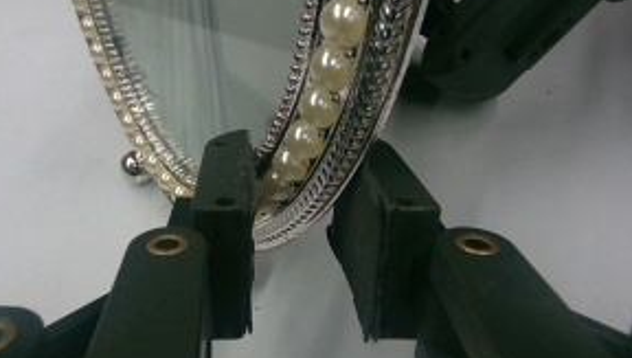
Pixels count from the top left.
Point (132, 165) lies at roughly 17 cm from the camera.
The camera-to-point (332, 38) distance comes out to 8 cm.
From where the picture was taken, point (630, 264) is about 13 cm away.
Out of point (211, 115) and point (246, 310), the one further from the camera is point (211, 115).
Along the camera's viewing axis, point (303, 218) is 10 cm out.
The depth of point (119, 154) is 18 cm.
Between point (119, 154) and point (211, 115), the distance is 7 cm.
